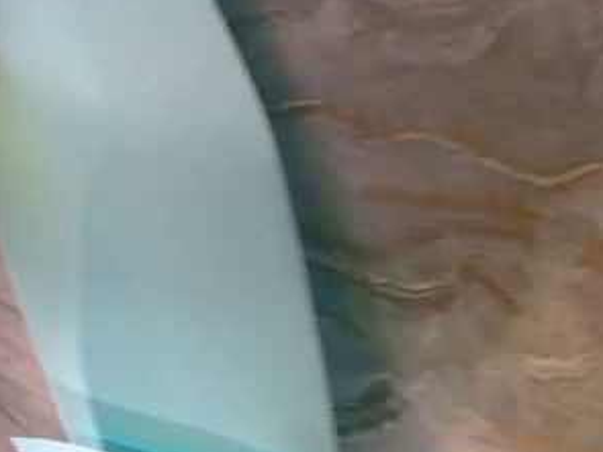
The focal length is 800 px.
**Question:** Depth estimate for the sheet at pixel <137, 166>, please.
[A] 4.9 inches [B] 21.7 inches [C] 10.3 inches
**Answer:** A

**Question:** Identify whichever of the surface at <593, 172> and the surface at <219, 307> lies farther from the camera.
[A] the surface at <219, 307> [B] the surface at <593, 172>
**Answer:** A

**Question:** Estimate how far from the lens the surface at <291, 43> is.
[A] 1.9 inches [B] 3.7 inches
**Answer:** B

